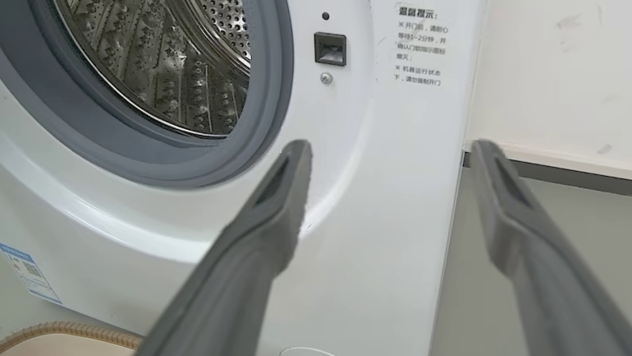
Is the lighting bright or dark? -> Fairly bright and even
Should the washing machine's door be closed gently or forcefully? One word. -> Gently
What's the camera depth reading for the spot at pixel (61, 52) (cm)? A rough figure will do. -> About 49 cm.
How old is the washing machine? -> Can't tell from the photo
